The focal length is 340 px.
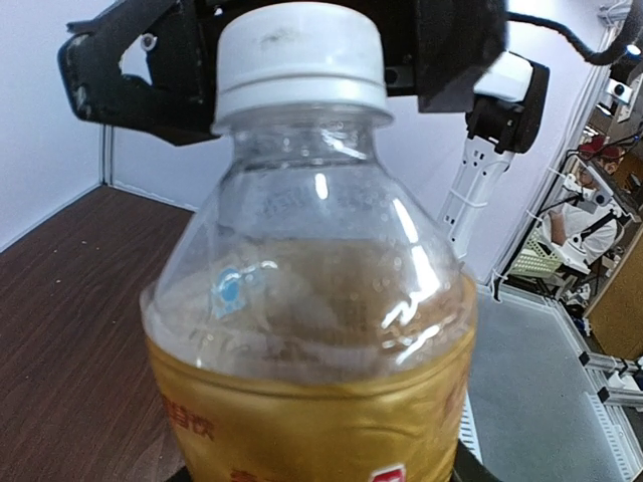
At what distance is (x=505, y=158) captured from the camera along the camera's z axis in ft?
1.282

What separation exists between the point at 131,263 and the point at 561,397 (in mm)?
825

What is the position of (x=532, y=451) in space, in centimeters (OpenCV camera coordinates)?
(31.1, 30.7, 39.3)

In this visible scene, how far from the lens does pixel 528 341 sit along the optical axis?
2.083 feet

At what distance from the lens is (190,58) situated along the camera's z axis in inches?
3.53

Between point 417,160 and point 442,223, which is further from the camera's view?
point 417,160

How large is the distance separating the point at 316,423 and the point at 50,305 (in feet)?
1.711

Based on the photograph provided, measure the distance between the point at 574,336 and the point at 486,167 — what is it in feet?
2.017

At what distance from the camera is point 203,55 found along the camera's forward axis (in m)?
0.096

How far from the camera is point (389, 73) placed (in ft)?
0.381

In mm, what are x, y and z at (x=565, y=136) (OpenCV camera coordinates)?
(507, -248, 581)

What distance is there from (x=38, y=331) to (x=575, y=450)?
0.841 meters

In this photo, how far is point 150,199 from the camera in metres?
0.695

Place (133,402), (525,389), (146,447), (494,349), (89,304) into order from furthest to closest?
1. (494,349)
2. (525,389)
3. (89,304)
4. (133,402)
5. (146,447)

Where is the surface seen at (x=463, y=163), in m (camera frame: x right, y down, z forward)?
(0.185, -0.122, 0.435)

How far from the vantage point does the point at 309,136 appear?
0.194 ft

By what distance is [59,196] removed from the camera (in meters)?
0.568

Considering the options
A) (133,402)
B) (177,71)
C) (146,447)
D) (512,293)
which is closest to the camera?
(177,71)

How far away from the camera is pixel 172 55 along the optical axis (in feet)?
0.290

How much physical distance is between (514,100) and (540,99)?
0.033 metres

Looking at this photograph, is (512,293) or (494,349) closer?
(494,349)

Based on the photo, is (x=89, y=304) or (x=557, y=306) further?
(x=557, y=306)

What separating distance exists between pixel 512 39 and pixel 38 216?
1018 millimetres
